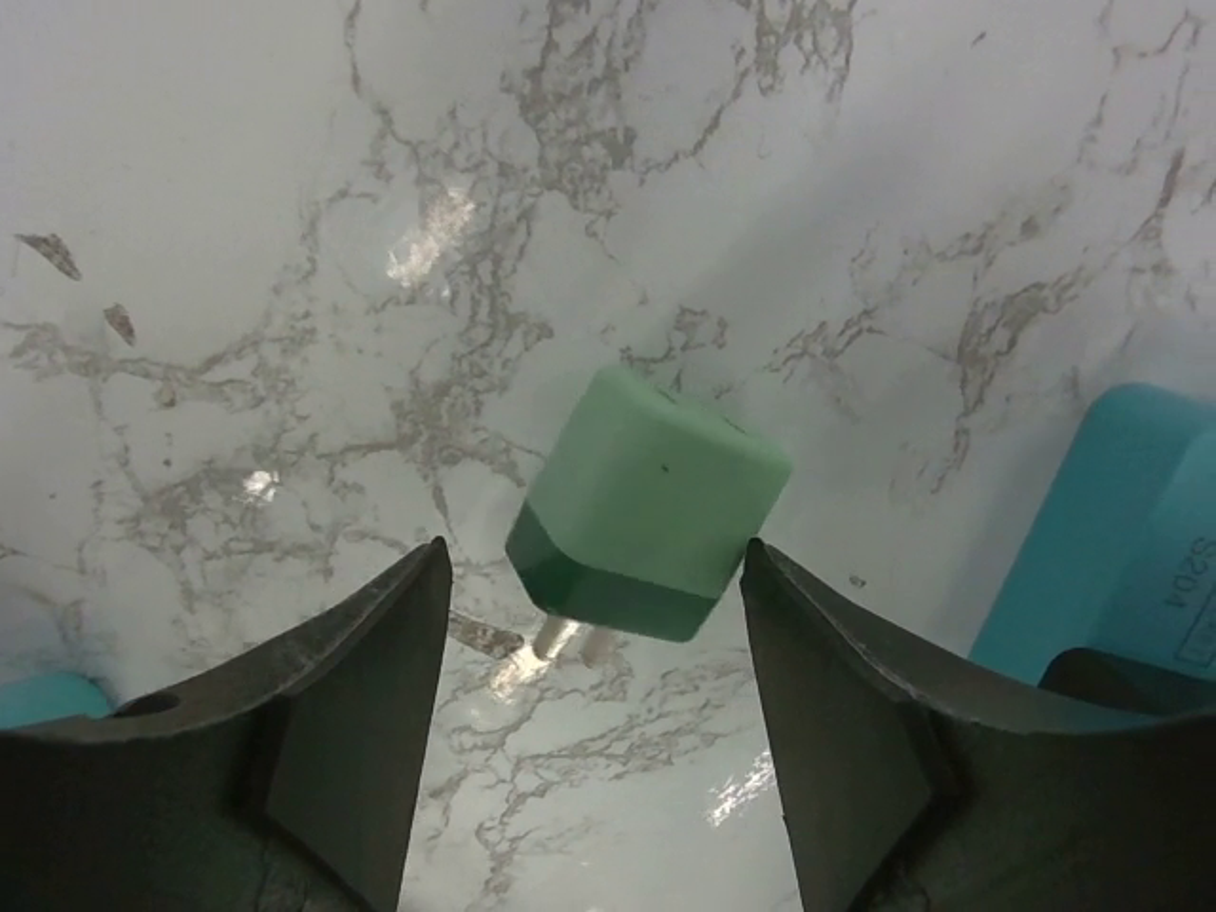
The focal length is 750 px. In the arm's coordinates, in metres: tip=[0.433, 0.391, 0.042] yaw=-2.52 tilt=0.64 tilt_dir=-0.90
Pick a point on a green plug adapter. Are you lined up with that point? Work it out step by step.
Green plug adapter: at (646, 498)
Where the gripper would land if lowered straight down: (595, 561)
Error right in the image ≈ 0.010 m
Error up in the image ≈ 0.015 m
Image right, in the arm's axes = (cos(yaw), sin(yaw)) = (cos(-2.52), sin(-2.52)) = (-0.813, -0.582)
Image up, in the arm's axes = (-sin(yaw), cos(yaw)) = (0.582, -0.813)
Move = error right * image right + error up * image up = 0.010 * (-0.813, -0.582) + 0.015 * (0.582, -0.813) = (0.001, -0.018) m
New position = tip + move = (0.433, 0.391) + (0.001, -0.018) = (0.434, 0.373) m
Length of the move = sqrt(0.001^2 + (-0.018)^2) = 0.018 m
Lined up (within 0.02 m)? 0.018 < 0.02, so yes
